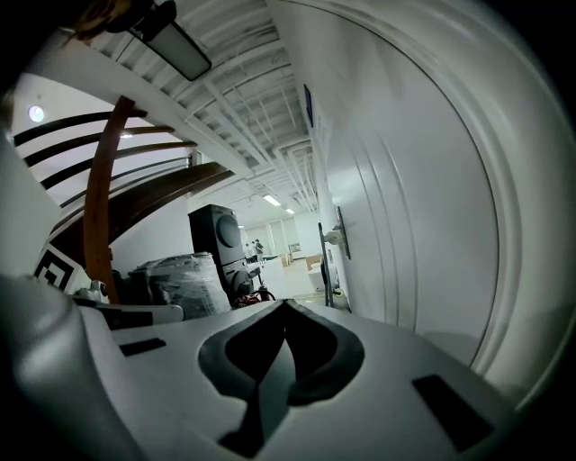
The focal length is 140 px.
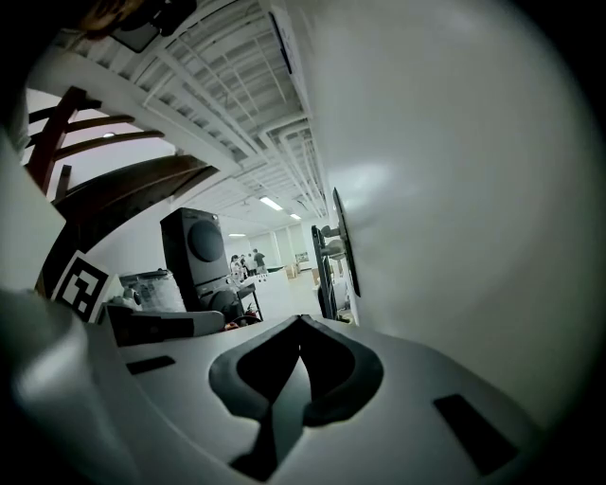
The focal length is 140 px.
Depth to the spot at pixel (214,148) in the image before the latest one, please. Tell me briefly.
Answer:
I'd estimate 4.7 feet.
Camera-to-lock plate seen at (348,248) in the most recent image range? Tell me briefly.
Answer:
Its depth is about 1.3 feet.
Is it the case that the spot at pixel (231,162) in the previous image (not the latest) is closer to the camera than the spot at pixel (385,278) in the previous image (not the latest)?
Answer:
nope
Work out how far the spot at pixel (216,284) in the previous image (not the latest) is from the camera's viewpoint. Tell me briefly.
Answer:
Roughly 3.9 feet.
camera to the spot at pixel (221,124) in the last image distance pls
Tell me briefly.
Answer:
Approximately 3.4 feet.
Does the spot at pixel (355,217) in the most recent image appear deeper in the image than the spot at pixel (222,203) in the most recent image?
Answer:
nope
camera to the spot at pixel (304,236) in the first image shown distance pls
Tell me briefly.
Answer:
Maybe 21.4 feet.
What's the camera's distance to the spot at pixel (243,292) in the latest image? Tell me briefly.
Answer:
I'd say 7.0 feet.
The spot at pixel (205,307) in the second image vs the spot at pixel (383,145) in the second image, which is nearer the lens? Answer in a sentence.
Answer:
The spot at pixel (383,145) in the second image is closer.
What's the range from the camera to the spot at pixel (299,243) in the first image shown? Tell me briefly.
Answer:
Close to 21.6 feet.
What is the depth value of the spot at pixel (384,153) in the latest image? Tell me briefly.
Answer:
Around 0.3 feet.
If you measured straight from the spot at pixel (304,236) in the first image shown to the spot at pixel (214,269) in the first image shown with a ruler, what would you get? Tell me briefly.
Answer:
My estimate is 18.1 feet.
